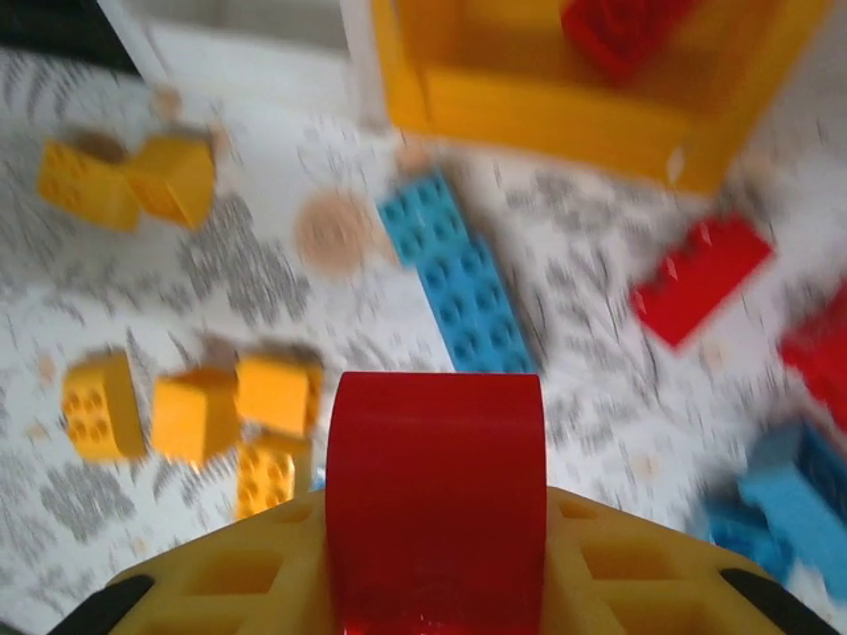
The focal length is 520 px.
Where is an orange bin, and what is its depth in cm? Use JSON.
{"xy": [582, 99], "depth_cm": 16.8}
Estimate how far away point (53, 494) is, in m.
0.327
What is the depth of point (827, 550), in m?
0.175
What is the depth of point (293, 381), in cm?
24.7
